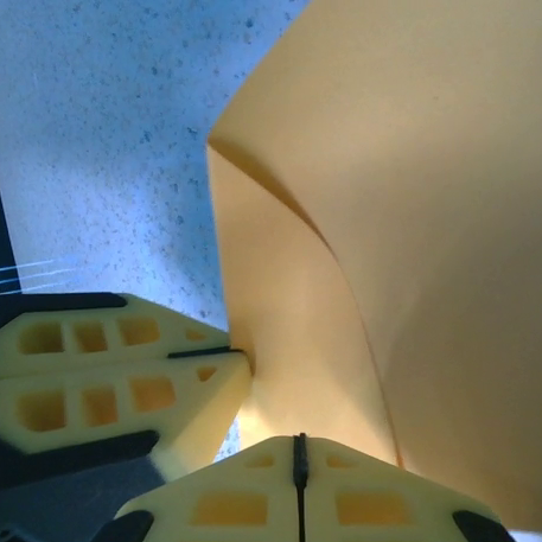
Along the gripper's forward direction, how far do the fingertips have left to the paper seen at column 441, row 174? 0.6 inches.
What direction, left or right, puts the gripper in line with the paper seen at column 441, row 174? Right.
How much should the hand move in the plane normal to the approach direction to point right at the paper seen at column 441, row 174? Right by 1.0 inches, then up by 2.1 inches.
